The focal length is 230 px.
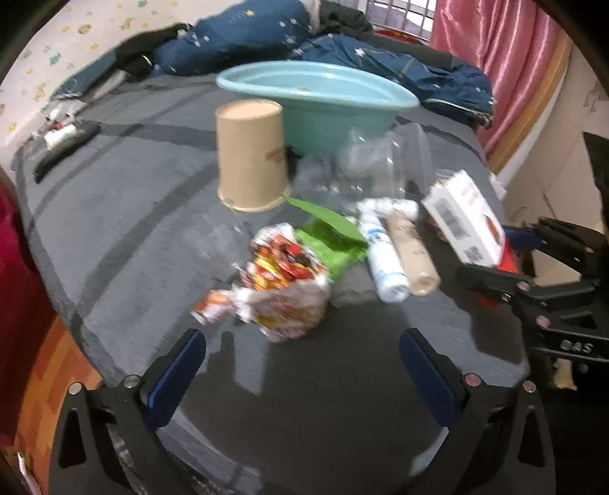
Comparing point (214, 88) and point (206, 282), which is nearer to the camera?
point (206, 282)

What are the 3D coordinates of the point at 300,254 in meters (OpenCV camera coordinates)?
(0.000, -0.005, 0.119)

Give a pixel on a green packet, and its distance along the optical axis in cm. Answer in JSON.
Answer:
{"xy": [327, 238], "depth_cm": 16.0}

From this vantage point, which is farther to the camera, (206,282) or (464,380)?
(206,282)

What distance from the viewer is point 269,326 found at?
12.8 centimetres

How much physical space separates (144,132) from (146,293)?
35.8cm

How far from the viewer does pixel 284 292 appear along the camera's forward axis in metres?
0.112

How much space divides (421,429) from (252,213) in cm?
22.2

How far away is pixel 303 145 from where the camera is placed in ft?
0.784

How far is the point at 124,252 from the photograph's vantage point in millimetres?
173

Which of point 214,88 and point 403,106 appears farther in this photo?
point 214,88

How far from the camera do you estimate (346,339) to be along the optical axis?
0.146 meters

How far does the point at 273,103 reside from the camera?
0.166 meters

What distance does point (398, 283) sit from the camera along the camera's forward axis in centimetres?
14.6

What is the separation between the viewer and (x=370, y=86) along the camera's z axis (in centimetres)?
29.9

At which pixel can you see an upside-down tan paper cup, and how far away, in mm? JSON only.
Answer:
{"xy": [249, 154], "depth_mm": 167}

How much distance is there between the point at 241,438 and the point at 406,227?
0.654ft

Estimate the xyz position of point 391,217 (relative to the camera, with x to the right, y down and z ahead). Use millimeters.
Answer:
(84, -42, 200)

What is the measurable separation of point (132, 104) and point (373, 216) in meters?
0.775
